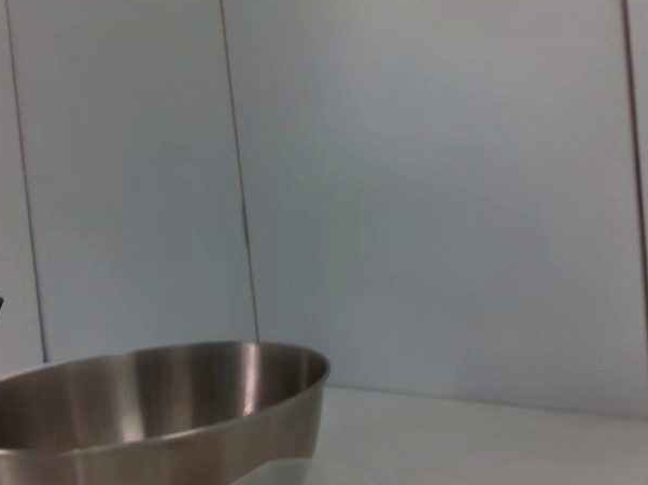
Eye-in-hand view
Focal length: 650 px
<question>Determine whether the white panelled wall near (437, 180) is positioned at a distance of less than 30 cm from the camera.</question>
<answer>No.</answer>
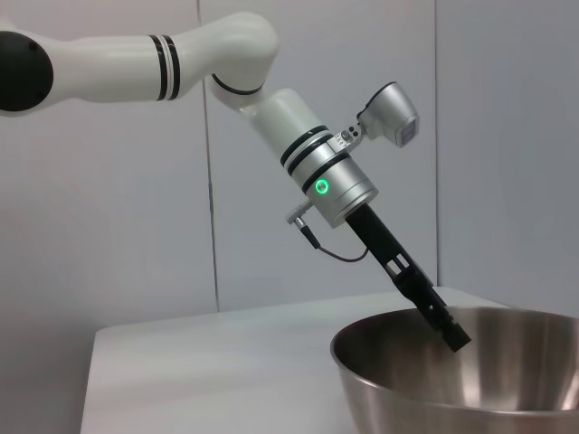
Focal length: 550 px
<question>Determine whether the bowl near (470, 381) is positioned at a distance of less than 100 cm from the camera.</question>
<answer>Yes.</answer>
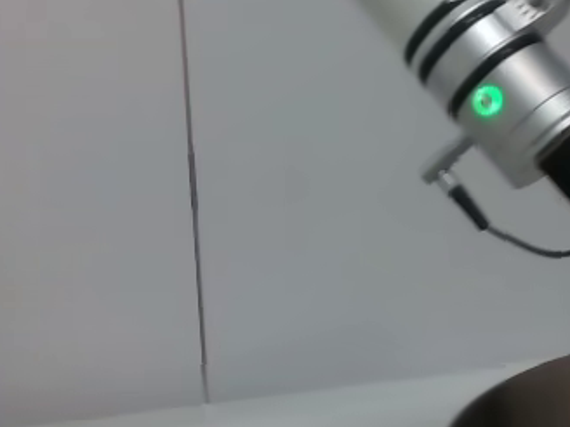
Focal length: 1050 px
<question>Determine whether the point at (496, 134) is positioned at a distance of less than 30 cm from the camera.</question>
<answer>No.</answer>
